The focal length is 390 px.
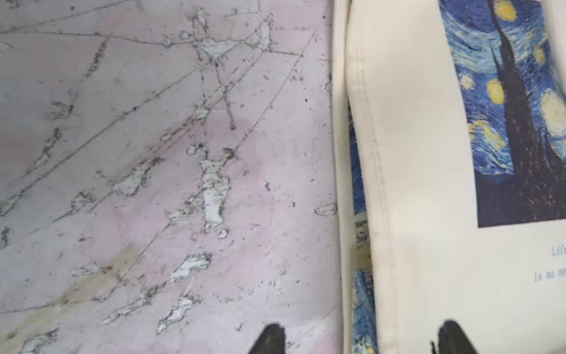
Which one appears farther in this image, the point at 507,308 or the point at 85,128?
the point at 507,308

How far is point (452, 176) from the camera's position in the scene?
7.98 inches

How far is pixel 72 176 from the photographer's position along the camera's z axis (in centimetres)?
18.6

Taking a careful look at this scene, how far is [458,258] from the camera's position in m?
0.207

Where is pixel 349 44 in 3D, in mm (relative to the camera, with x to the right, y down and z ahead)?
(35, -65, 199)

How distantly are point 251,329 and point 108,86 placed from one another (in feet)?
0.414

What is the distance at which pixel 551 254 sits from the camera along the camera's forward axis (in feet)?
0.706

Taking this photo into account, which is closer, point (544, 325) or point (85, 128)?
point (85, 128)

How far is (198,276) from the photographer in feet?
0.671

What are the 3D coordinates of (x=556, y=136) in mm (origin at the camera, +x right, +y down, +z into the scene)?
(167, -22, 213)

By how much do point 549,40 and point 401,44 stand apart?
0.311 feet

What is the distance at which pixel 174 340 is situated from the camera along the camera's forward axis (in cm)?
20.4

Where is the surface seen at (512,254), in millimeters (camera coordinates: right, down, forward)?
(130, 42, 209)

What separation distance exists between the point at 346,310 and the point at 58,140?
0.156 m

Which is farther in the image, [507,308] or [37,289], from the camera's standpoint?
[507,308]

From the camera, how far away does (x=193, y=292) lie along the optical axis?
0.671ft

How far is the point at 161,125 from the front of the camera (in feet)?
0.635

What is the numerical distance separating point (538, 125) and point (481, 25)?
66 mm

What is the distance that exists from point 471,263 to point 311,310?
0.090 metres

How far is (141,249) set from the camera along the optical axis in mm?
197

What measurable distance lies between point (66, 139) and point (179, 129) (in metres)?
0.043
